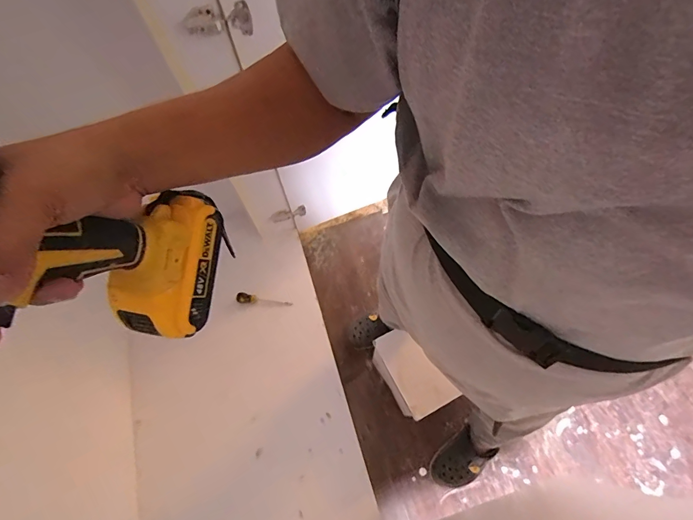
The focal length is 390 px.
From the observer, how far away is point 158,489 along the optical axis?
1.076 meters

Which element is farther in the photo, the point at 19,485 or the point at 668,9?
the point at 19,485

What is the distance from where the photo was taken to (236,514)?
108.9 cm

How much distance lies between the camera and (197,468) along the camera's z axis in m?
1.089

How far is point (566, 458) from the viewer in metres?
1.139

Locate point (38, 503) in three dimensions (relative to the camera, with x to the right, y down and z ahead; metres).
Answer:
(-0.694, 0.549, 0.964)

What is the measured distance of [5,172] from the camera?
0.219 meters

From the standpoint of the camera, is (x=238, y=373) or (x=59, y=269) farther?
(x=238, y=373)

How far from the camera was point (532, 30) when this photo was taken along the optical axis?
167 millimetres

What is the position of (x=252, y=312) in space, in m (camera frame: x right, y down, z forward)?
(-0.287, 0.160, 1.235)

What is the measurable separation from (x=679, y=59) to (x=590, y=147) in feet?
0.156

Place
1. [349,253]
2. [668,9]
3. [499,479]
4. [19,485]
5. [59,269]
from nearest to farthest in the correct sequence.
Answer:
[668,9], [59,269], [19,485], [499,479], [349,253]

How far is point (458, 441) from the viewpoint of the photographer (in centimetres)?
115.2

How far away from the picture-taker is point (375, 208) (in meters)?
1.489

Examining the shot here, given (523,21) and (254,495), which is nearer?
(523,21)

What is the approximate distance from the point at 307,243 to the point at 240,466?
71.2 cm

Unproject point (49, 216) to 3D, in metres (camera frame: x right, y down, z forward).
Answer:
(-0.168, -0.026, 0.233)

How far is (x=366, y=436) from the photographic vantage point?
1.137 meters

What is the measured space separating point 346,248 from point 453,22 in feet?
4.043

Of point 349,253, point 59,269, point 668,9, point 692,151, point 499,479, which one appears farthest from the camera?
point 349,253

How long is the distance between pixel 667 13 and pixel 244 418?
119.4 cm

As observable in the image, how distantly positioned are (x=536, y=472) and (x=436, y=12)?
128.2 cm

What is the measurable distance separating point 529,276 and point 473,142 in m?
0.093
